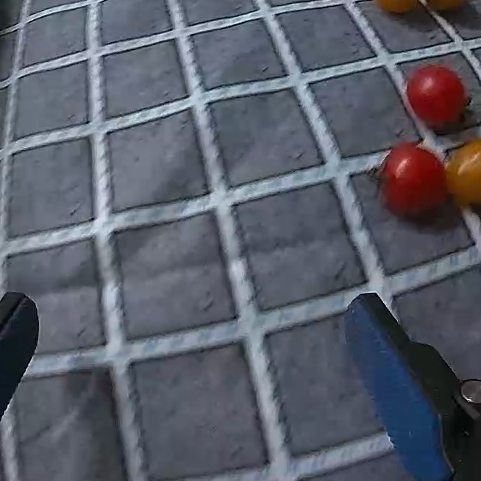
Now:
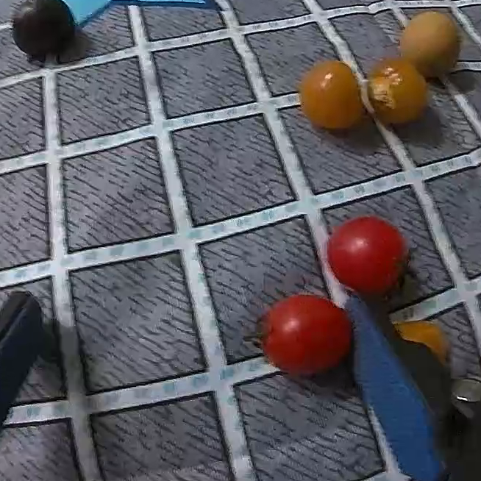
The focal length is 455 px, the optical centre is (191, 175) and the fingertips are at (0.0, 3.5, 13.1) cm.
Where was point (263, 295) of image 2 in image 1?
[362, 112]
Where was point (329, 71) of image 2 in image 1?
out of view
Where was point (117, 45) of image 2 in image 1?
out of view
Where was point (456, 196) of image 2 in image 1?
out of view
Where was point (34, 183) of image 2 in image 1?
[167, 51]
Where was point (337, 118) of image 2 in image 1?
[400, 3]
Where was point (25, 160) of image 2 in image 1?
[157, 37]
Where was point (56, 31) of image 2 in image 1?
out of view
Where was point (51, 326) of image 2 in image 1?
[194, 143]
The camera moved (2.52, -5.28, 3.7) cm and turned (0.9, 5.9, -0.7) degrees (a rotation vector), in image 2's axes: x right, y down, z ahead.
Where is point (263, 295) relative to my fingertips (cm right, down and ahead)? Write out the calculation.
In image 1: (362, 112)
Lens distortion: large, but it has little effect on this depth
With the camera's turn undone = (362, 112) rotated by (-0.9, -5.9, 0.7) degrees = (311, 123)
Parallax in y = 123 − 295 = -172 px
Pixels from centre = 123 − 175 = -52 px
Depth = (focal length × move down − pixels from centre × move ahead) / parallax = (455 × (-5.28) − (-52) × 3.7) / (-172) = (-2402.4 − (-192.4)) / (-172) = -2210 / (-172) = 12.8 cm
Right of the camera = (x − centre x) × depth / focal length = (263 − 191) × 12.8 / 455 = 2.0 cm
Down from the camera = (y − centre y) × depth / focal length = (295 − 175) × 12.8 / 455 = 3.4 cm
From the fingertips = (right, down, depth) − fingertips = (2.0, 3.4, 12.8) − (0.0, 3.5, 13.1) = (2.0, -0.1, -0.3) cm
Is that point where the fingertips would close? maybe
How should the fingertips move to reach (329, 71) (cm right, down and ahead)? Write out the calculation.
In image 1: out of view, so can't triangulate
Estimated depth ≈ 14.3 cm
Right of the camera ≈ 4.6 cm
Down from the camera ≈ -3.5 cm
From the fingertips = (right, down, depth) − fingertips = (4.6, -3.5, 14.3) − (0.0, 3.5, 13.1) = (4.6, -7.0, 1.2) cm
Is that point where the fingertips would close? no
